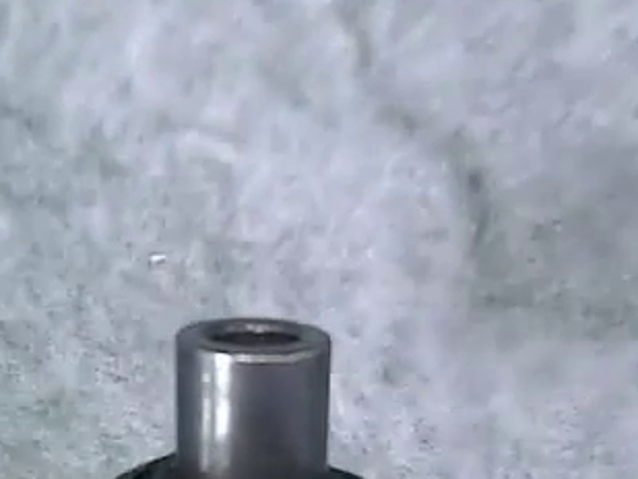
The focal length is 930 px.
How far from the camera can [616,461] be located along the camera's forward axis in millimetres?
178

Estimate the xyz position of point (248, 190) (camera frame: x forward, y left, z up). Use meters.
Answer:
(0.162, 0.012, 0.008)

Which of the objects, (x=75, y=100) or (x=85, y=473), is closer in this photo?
(x=75, y=100)

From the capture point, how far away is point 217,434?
11.3cm

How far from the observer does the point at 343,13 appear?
0.475 ft

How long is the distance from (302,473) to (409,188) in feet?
0.195

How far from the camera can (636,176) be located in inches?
5.93

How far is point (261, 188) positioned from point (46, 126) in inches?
1.50

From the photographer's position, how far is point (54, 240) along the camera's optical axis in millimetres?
174

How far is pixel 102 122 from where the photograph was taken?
16.0 centimetres

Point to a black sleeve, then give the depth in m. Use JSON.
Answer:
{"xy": [252, 434], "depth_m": 0.112}

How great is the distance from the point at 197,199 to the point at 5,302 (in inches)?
1.89

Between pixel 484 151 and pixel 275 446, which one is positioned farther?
pixel 484 151

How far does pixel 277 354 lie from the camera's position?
0.113m

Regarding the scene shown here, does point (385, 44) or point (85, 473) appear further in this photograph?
point (85, 473)

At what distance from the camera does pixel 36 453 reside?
7.94 inches

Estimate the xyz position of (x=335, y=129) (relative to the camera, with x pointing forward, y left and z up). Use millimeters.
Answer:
(154, -3, 18)

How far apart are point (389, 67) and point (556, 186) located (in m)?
0.034
